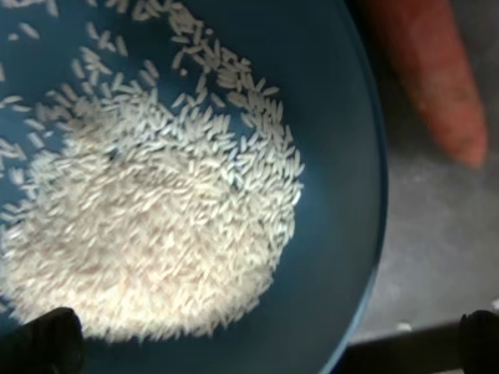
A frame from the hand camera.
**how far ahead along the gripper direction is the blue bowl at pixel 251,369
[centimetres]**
Along where the gripper points, the separation between its tips and the blue bowl at pixel 251,369 is 3.2 cm.

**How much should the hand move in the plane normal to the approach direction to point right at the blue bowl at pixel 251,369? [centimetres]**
To line the gripper up with the blue bowl at pixel 251,369 in its own frame, it should move 0.6 cm to the left and 5.1 cm down.

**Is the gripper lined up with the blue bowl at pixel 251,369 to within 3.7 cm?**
nope

